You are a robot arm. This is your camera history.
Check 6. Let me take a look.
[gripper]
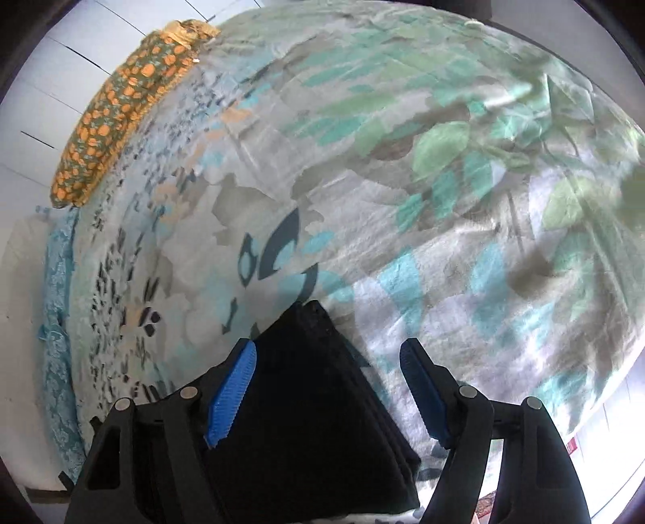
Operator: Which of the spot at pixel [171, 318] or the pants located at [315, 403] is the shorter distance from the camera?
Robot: pants located at [315, 403]
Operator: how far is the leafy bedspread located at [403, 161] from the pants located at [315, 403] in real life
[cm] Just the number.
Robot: 16.9
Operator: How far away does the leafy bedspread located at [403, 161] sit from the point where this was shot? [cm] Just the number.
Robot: 15.2
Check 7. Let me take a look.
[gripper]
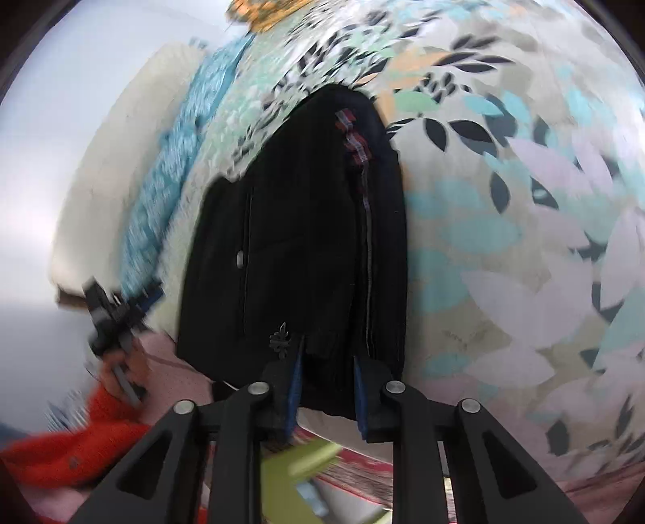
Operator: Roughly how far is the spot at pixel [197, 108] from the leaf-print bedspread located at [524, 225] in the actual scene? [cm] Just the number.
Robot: 116.9
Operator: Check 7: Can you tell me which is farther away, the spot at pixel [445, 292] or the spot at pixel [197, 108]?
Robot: spot at pixel [197, 108]
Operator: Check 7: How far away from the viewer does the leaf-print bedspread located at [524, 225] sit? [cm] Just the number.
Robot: 9.3
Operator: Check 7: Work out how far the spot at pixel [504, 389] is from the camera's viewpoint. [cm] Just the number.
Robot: 8.5
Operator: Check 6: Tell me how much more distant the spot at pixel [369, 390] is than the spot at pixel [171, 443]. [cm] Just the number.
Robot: 8.4
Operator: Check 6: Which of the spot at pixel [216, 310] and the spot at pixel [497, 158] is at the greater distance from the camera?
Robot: spot at pixel [216, 310]
